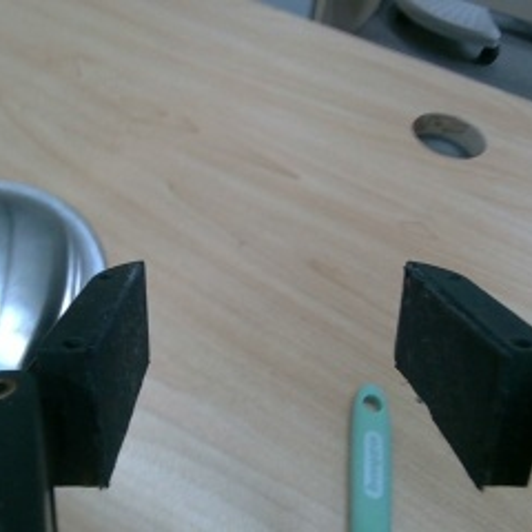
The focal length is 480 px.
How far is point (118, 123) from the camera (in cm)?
30.4
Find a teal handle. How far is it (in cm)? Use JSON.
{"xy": [371, 437], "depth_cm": 18.6}
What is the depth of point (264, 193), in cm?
27.4
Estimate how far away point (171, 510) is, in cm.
16.7
